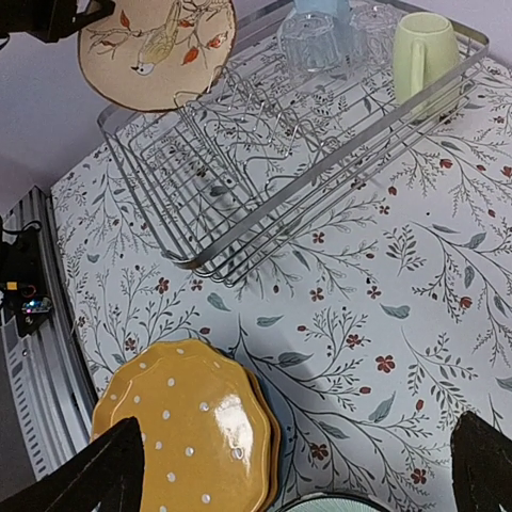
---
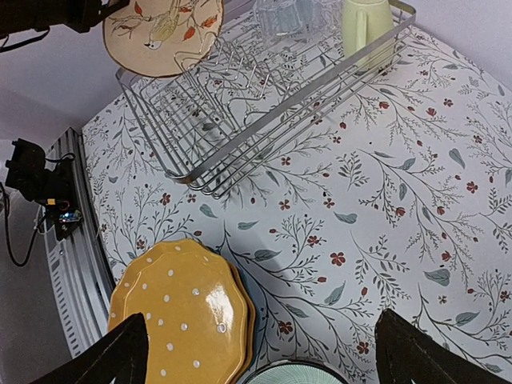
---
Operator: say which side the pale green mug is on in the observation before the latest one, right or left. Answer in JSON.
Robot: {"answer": "right"}
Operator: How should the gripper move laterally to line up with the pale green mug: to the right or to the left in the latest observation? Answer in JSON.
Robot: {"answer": "right"}
